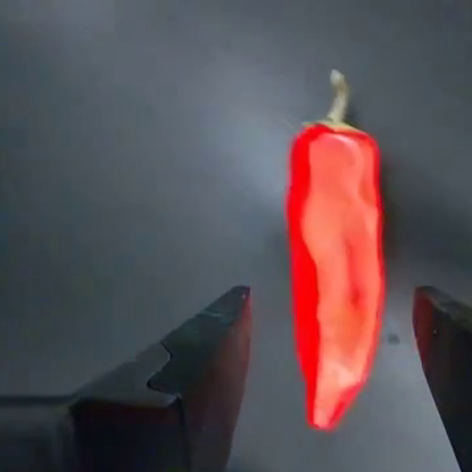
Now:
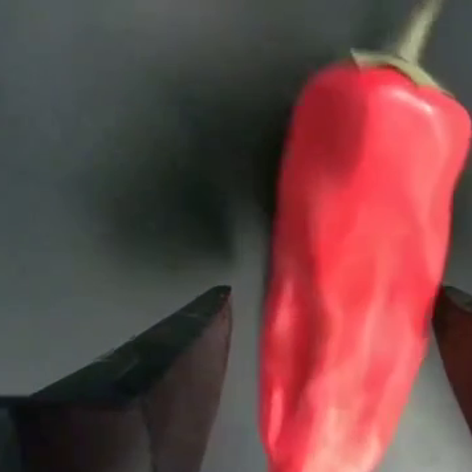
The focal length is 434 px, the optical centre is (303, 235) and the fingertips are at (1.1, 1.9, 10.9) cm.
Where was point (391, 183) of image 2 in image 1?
[332, 183]
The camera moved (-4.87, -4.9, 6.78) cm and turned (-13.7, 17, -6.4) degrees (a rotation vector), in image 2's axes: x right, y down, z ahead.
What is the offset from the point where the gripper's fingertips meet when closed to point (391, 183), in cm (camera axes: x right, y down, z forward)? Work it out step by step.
Match in image 1: (332, 183)
Lens distortion: small
With the camera's turn undone = (332, 183) rotated by (13.7, -17, 6.4) degrees = (211, 66)
Disparity in x = 211 - 391 = -180 px
Pixels from centre = 211 - 303 = -92 px
Depth = (focal length × move right - pixels from centre × move ahead) / disparity = (434 × (-4.87) - (-92) × 6.78) / (-180) = (-2113.58 - (-623.76)) / (-180) = -1489.82 / (-180) = 8.3 cm
Right of the camera = (x - centre x) × depth / focal length = (391 - 303) × 8.3 / 434 = 1.7 cm
Down from the camera = (y - centre y) × depth / focal length = (183 - 235) × 8.3 / 434 = -1.0 cm
Offset = (right, down, depth) - fingertips = (1.7, -1.0, 8.3) - (1.1, 1.9, 10.9) = (0.6, -2.9, -2.6) cm
Would the fingertips close on that exact spot? no
